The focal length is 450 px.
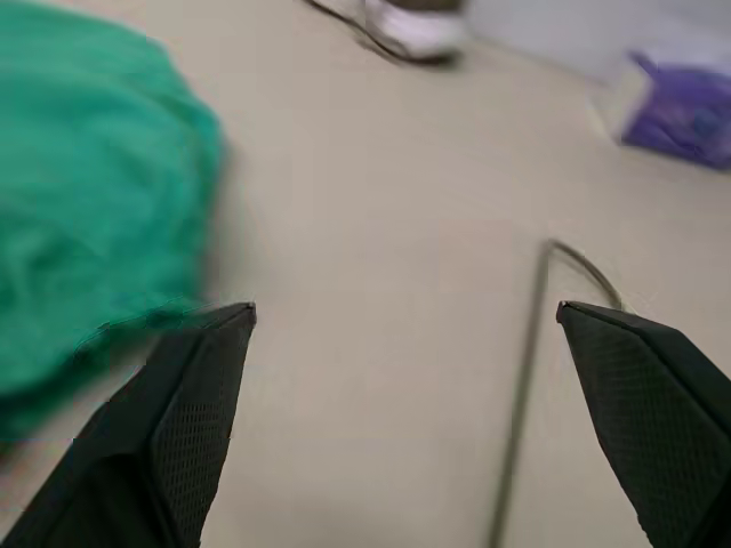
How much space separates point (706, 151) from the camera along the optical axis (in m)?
0.464

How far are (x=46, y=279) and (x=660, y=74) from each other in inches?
20.47

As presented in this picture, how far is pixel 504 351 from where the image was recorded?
22.4cm

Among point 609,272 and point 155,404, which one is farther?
point 609,272

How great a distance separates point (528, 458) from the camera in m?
0.180

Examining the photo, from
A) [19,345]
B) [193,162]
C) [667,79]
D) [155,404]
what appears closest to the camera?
[155,404]

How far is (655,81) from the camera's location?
42.7 centimetres

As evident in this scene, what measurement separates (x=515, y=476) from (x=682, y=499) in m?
0.120

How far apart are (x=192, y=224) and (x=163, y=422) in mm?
148

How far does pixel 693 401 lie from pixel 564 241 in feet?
0.868

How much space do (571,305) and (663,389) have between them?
0.035 metres

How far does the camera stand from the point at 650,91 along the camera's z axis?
434 mm

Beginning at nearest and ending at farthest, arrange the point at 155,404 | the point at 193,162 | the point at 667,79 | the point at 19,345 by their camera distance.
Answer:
the point at 155,404 < the point at 19,345 < the point at 193,162 < the point at 667,79

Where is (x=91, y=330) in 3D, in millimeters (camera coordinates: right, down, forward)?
(-94, 20, 154)

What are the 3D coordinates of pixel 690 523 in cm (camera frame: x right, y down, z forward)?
(4.6, 3.5, 6.3)

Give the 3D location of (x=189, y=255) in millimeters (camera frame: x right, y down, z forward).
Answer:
(-73, -8, 189)

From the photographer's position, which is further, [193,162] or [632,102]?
[632,102]

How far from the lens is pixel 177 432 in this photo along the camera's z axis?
63 millimetres

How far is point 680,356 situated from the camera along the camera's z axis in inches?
2.75

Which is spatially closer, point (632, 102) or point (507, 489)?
point (507, 489)

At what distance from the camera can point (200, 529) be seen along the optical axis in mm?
71

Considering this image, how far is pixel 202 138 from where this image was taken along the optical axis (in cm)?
25.2

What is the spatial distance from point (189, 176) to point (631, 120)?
1.468 ft
